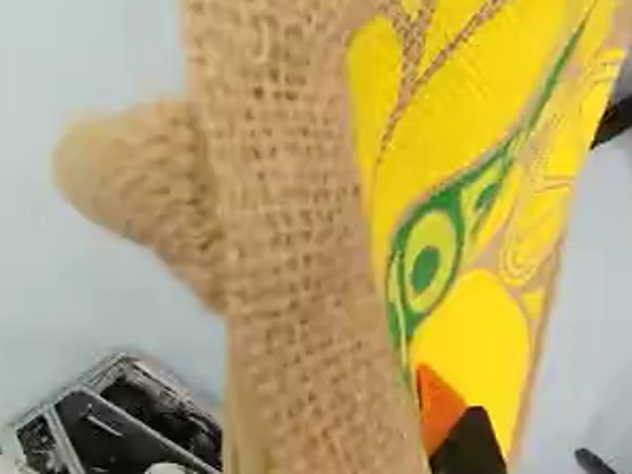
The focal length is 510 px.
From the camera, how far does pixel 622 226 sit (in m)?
1.149

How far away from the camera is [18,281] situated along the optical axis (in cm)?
114.4

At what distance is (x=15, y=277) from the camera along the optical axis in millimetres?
1144

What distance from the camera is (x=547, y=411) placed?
1.149 meters

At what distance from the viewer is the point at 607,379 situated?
3.778ft

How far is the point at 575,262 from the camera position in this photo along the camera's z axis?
1147 mm
